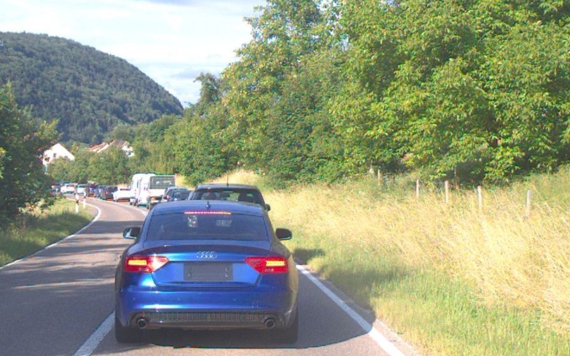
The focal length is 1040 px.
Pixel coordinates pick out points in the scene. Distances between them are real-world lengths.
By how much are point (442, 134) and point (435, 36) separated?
2940 millimetres

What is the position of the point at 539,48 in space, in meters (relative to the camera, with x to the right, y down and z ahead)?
(7.08, -3.43, 28.95)

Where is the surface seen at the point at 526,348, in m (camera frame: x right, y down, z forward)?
(2.12, 1.43, 9.11)

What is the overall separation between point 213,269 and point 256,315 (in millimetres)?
564

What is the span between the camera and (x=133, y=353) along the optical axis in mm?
9682

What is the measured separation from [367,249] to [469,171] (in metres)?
15.1

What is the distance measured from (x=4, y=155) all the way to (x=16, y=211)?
37.4ft

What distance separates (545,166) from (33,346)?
86.4ft

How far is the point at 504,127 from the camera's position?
1223 inches

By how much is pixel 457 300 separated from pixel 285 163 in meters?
46.0

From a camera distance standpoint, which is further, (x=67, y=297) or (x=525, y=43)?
(x=525, y=43)

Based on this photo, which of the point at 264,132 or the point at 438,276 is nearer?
the point at 438,276

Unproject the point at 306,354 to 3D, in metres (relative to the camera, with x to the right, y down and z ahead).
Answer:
(0.20, 1.57, 9.67)

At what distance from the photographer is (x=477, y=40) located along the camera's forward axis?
3102 centimetres

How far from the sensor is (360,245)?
22.9m

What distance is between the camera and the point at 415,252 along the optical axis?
19.1m

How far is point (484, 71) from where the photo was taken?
30129 millimetres

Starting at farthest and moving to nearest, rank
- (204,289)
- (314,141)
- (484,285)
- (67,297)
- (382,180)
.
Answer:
(314,141), (382,180), (67,297), (484,285), (204,289)

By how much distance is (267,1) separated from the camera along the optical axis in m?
65.7

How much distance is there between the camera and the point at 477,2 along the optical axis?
108 feet

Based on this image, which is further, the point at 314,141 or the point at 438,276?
the point at 314,141

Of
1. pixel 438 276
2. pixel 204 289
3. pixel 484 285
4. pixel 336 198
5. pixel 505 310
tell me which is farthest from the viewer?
pixel 336 198

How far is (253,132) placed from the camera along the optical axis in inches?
2662
